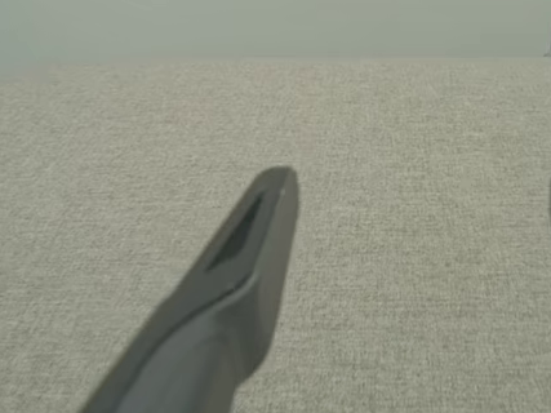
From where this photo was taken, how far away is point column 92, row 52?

~80 cm.

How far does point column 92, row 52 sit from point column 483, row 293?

~67 cm.

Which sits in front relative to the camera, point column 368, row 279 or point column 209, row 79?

Point column 368, row 279.

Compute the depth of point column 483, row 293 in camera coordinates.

~24 cm.

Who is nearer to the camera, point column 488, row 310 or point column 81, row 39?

Point column 488, row 310.

